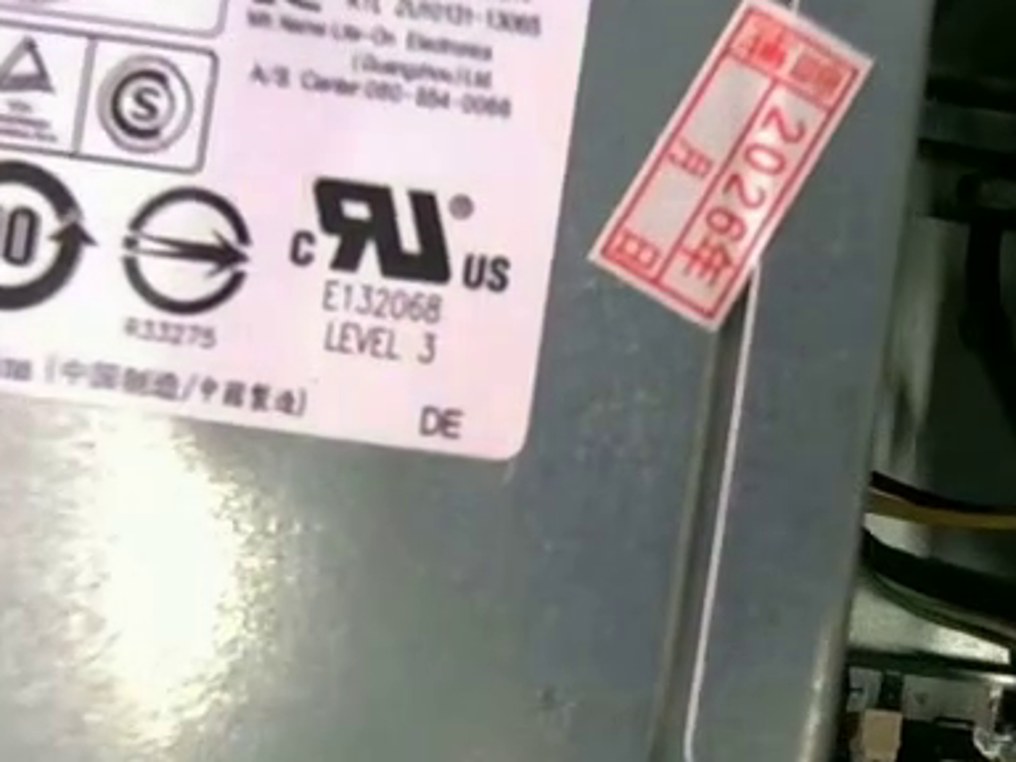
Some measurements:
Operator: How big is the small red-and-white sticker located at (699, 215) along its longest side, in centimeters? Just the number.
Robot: 1.5
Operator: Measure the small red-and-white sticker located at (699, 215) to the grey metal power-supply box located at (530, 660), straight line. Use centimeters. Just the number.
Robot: 2.2
